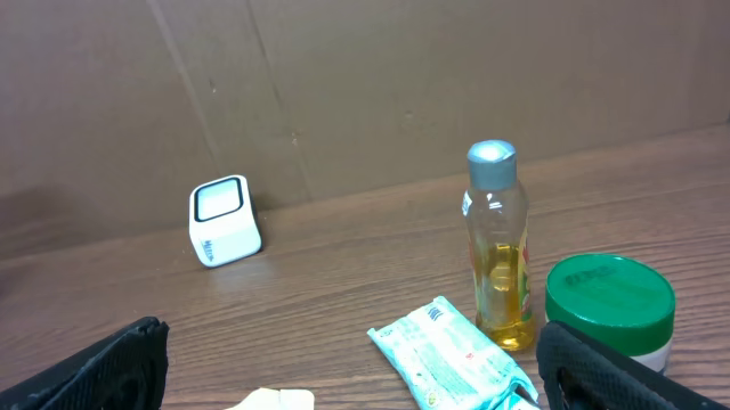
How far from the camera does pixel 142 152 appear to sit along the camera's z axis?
64.7 cm

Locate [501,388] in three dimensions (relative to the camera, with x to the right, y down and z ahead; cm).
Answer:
(9.0, 12.0, 23.7)

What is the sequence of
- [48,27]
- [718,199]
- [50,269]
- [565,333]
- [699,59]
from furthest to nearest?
1. [50,269]
2. [48,27]
3. [699,59]
4. [718,199]
5. [565,333]

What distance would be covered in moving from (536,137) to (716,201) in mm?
230

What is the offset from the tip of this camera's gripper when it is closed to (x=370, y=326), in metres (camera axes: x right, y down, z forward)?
(0.008, 0.084, 0.261)

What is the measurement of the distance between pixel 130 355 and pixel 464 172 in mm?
580

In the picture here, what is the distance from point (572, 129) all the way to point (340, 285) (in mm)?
426

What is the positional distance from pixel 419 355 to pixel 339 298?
138mm

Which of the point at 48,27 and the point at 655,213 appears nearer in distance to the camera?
the point at 655,213

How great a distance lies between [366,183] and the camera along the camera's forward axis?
63.5 centimetres

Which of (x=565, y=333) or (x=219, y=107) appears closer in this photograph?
(x=565, y=333)

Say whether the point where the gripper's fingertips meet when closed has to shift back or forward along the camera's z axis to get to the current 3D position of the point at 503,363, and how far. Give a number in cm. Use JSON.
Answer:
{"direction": "forward", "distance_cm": 15.9}

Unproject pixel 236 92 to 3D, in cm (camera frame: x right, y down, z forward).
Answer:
(-19.7, -17.5, 58.1)

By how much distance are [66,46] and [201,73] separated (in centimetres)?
21.5

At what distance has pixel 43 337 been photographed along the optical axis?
467mm

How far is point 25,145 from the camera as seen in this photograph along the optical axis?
2.178ft

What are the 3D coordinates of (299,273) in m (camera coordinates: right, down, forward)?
(-0.078, 0.089, 0.464)

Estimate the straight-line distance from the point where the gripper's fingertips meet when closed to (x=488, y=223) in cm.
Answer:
18.5

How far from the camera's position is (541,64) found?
0.523 m

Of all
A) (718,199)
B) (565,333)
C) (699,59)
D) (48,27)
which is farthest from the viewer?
(48,27)

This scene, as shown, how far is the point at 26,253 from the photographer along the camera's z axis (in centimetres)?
78.0

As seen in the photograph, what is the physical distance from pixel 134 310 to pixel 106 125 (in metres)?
0.344

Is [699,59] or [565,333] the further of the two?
[699,59]

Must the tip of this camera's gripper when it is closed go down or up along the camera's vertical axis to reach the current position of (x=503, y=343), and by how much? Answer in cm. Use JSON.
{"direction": "down", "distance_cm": 7.6}

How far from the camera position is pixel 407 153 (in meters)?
0.602

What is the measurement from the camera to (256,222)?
1.732 ft

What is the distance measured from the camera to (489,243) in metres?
0.262
